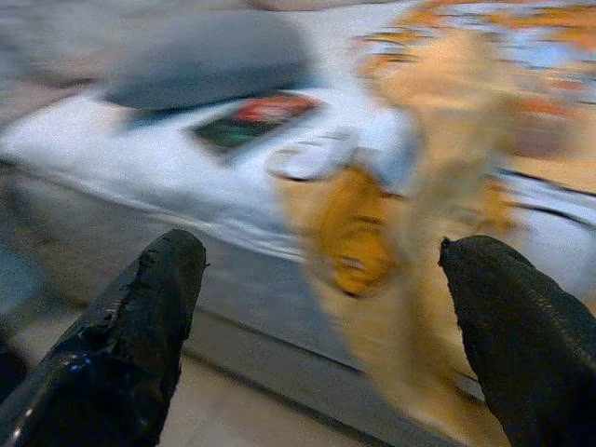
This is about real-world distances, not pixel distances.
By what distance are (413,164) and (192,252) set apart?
11.36 inches

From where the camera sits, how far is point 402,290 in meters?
0.356

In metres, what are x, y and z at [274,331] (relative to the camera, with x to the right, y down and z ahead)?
(-0.035, 0.171, 0.591)

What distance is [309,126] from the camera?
0.554 meters

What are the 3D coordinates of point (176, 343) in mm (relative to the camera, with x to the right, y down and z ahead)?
(-23, 24, 73)

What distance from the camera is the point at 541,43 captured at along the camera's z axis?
0.655 metres

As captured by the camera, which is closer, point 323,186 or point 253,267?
point 323,186

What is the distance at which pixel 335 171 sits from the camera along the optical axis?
39.9 centimetres

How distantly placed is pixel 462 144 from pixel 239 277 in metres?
0.343

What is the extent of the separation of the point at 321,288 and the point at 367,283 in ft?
0.182

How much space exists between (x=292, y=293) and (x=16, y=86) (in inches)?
34.10

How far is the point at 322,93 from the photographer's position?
65.6 centimetres

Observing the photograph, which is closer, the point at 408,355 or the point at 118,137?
the point at 408,355

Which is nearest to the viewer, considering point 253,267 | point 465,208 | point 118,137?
point 465,208

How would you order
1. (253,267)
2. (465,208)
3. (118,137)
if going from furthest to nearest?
(118,137) > (253,267) > (465,208)

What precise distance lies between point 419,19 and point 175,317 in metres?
1.059

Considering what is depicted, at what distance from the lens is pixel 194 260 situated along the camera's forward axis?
9.5cm

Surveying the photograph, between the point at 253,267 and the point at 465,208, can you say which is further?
the point at 253,267

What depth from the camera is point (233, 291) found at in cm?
57.5

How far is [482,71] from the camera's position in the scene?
37.5 cm

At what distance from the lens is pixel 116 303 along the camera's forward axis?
66mm

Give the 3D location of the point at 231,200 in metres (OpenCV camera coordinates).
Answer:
(-0.086, -0.027, 0.498)

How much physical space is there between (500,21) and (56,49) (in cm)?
105.1
